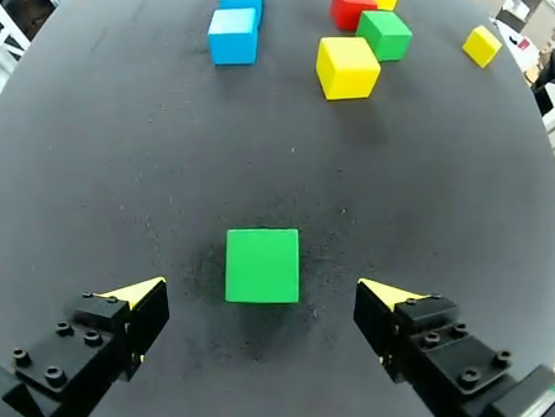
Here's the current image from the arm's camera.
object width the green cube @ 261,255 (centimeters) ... 3.0
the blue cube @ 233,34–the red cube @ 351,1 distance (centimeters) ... 10.1
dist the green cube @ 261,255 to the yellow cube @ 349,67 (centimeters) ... 11.6
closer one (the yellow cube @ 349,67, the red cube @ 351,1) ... yellow cube
